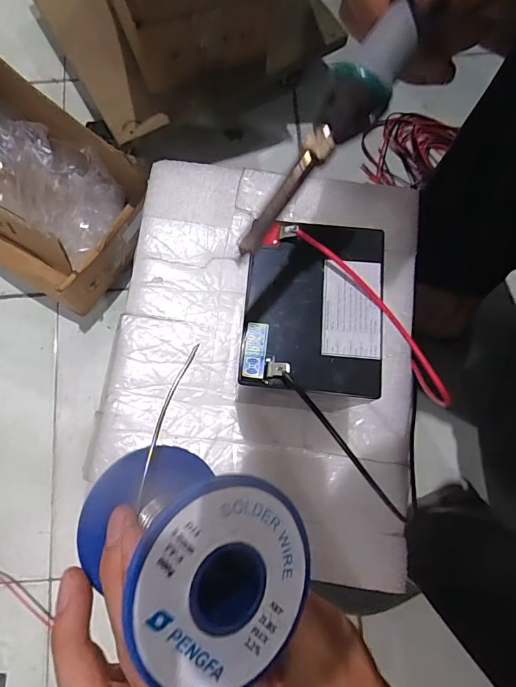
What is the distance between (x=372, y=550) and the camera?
28.6 cm

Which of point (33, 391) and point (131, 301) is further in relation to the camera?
point (33, 391)

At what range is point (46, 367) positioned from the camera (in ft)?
1.988

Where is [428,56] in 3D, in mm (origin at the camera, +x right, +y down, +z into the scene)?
(70, -120, 186)

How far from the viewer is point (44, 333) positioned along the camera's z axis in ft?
2.017

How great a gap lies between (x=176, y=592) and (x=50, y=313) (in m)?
0.588

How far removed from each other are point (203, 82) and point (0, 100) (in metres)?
0.304

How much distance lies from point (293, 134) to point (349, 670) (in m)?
0.739

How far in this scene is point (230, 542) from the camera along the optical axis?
133 millimetres

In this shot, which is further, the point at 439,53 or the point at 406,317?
the point at 406,317

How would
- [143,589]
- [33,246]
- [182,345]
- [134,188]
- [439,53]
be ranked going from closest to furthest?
[143,589] → [439,53] → [182,345] → [33,246] → [134,188]

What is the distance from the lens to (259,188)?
338 millimetres

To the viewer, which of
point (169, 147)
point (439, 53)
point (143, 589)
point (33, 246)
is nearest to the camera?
point (143, 589)

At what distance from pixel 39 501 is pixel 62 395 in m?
0.147

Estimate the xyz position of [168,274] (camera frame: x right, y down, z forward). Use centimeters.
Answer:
(-7.0, -5.3, 32.1)

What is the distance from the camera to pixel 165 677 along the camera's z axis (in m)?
0.120

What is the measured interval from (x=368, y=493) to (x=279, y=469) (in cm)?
5.9

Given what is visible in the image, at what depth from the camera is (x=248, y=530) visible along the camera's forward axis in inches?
5.42

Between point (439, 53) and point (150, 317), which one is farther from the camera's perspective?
point (150, 317)

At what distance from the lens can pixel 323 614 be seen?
0.181 meters

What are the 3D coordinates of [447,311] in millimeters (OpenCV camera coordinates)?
(234, -41, 567)

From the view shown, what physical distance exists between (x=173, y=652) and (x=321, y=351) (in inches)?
5.40

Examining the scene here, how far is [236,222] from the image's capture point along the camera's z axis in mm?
332
